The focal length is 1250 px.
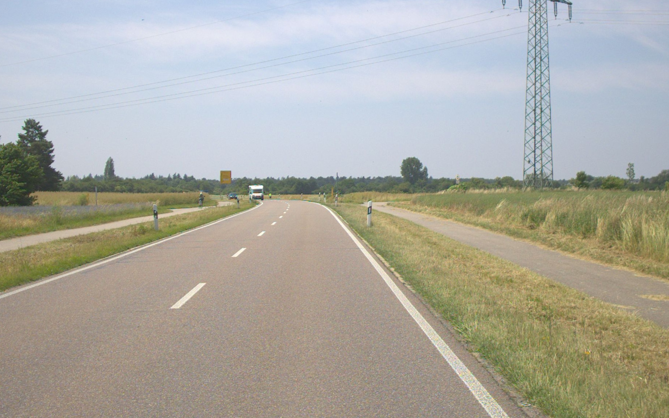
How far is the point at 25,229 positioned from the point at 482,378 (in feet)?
131

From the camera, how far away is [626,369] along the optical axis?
1048 centimetres

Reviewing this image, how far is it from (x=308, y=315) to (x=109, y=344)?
3312 millimetres

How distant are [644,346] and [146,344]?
16.8 feet

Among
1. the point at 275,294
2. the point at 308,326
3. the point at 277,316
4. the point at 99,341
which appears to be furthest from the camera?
the point at 275,294

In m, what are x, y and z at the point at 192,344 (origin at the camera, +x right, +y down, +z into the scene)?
(-1.37, 1.31, 12.17)

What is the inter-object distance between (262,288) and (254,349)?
283 inches

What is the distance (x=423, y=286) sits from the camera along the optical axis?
1906 centimetres

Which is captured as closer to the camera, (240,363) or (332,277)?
(240,363)

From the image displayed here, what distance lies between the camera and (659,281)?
79.3 feet

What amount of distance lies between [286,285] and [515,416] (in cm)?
1109

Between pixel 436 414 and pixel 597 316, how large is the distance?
8.39 meters

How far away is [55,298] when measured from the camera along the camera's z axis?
694 inches

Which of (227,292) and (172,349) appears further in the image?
(227,292)

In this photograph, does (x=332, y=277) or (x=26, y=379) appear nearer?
(x=26, y=379)

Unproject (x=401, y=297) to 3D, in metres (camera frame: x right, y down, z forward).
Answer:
(0.92, 1.21, 17.36)

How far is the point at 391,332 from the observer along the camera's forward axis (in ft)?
43.0

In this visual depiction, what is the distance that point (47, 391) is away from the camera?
936 cm

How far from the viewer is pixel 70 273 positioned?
23.6 m

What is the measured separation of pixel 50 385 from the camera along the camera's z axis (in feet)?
31.9

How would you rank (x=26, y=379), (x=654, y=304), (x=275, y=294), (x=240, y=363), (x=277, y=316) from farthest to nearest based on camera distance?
(x=654, y=304)
(x=275, y=294)
(x=277, y=316)
(x=240, y=363)
(x=26, y=379)

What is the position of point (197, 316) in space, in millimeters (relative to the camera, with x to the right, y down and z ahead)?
(-1622, 1263, 14852)

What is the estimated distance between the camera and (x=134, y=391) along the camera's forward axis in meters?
9.34
